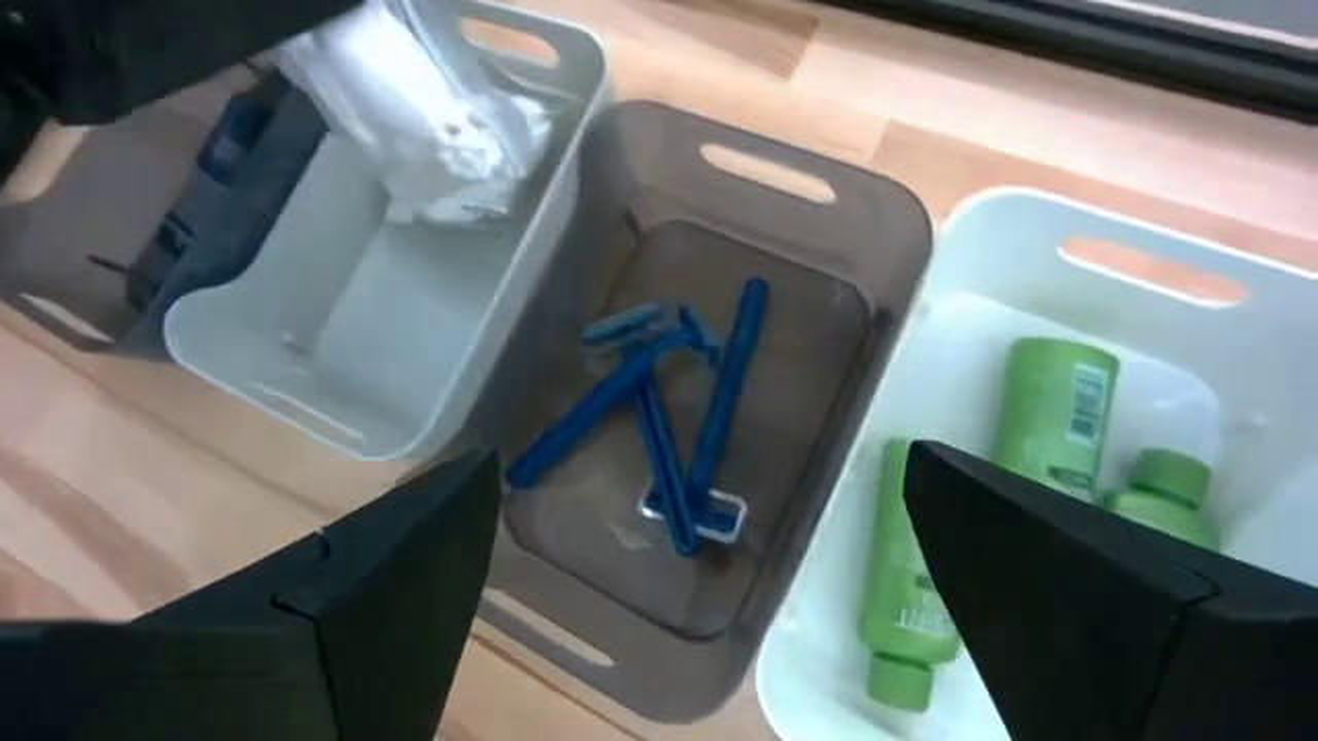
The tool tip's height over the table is 190 mm.
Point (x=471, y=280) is 0 mm above the table.
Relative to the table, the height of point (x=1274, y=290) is 71 mm.
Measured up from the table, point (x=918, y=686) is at 25 mm.
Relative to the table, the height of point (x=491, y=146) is 52 mm.
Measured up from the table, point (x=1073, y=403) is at 31 mm.
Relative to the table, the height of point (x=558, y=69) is 57 mm.
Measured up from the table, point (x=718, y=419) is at 17 mm.
